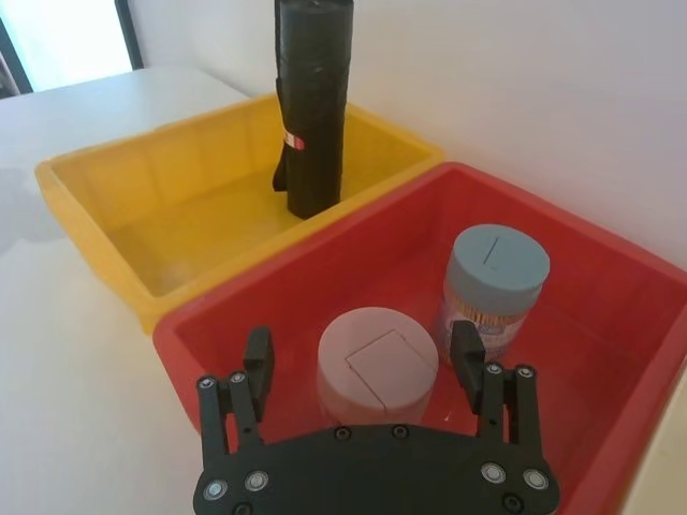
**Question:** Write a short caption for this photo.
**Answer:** A black gripper reaches toward containers in a red bin beside a yellow one.

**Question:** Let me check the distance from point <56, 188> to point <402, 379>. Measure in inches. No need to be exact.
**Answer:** approximately 10 inches

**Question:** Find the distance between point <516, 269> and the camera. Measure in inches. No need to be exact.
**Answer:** approximately 8 inches

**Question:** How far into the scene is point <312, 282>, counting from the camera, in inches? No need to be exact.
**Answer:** approximately 10 inches

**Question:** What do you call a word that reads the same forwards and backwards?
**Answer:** It is called a palindrome.

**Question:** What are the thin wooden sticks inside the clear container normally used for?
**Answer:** They look like toothpicks, which are normally used for cleaning between teeth or holding small bits of food.

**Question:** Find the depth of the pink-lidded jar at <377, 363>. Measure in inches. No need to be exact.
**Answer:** approximately 6 inches

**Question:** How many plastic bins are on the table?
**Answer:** Two bins.

